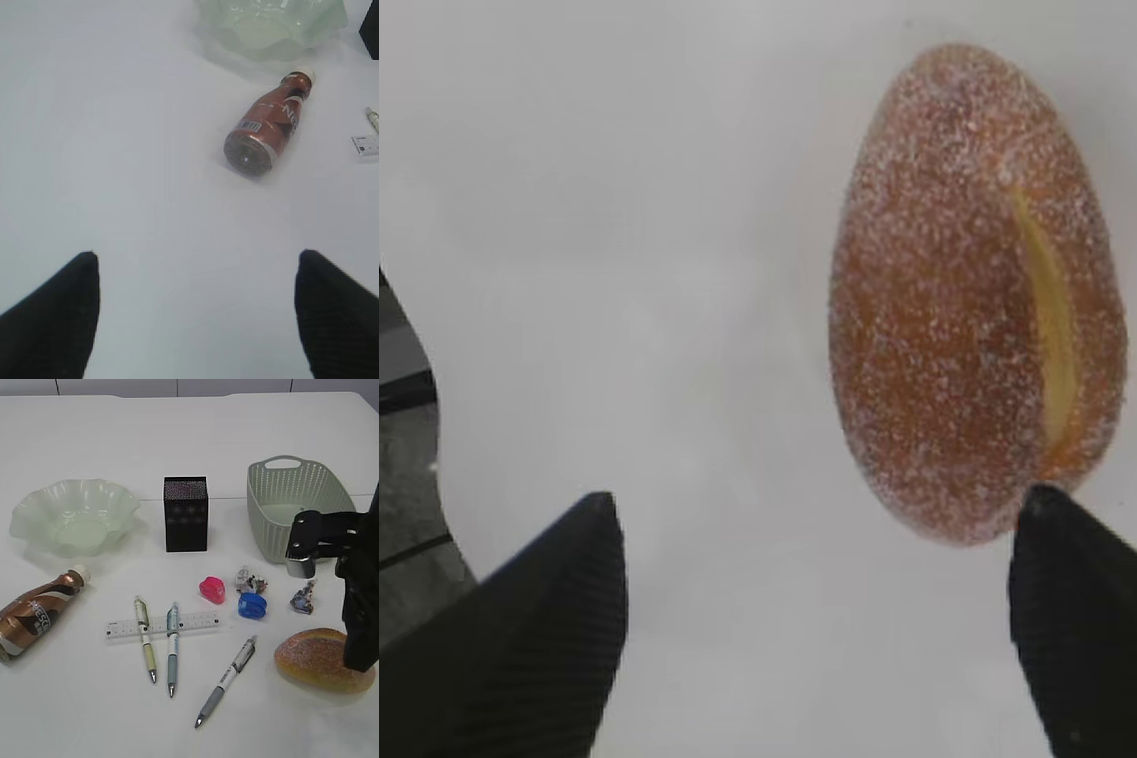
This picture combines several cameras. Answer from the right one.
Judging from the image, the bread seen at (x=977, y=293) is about 4.3 inches long.
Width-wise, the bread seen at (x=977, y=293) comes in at 2.2 inches.
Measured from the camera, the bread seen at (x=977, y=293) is 5.7 inches away.
